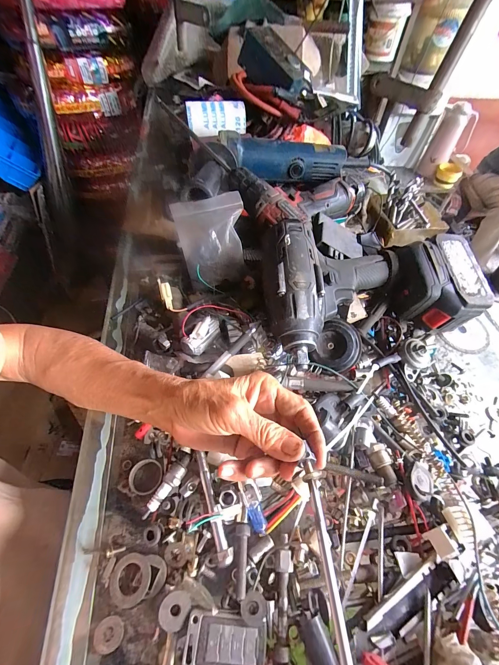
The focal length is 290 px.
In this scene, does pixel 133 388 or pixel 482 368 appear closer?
pixel 133 388

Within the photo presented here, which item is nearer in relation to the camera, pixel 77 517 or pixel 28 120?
pixel 77 517

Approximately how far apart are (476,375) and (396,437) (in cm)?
15.6

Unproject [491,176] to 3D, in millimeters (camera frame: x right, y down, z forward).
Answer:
(1613, -1035, 1910)

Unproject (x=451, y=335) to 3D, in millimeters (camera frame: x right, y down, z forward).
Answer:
(278, 5, 388)

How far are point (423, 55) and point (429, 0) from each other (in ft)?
0.800

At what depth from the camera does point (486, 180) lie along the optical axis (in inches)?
75.40

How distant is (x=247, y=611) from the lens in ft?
0.681

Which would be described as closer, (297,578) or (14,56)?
(297,578)

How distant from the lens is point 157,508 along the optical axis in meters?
0.253

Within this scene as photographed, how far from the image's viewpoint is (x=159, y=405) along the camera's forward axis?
244mm

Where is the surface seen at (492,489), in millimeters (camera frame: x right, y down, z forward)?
(238, 154, 270)

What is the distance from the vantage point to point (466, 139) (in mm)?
1701

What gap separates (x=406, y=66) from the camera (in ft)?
5.637

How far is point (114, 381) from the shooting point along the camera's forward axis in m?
0.271

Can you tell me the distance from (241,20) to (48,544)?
4.283 feet

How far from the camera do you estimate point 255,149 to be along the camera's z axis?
48.2cm

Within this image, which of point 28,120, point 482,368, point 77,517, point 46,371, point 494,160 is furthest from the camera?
point 494,160

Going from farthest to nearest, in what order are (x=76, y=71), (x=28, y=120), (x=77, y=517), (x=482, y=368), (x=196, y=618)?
(x=28, y=120) → (x=76, y=71) → (x=482, y=368) → (x=77, y=517) → (x=196, y=618)

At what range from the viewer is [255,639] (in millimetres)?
199

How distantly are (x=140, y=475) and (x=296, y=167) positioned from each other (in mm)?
493

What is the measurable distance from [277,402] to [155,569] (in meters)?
0.168

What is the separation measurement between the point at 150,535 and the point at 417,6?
7.108ft
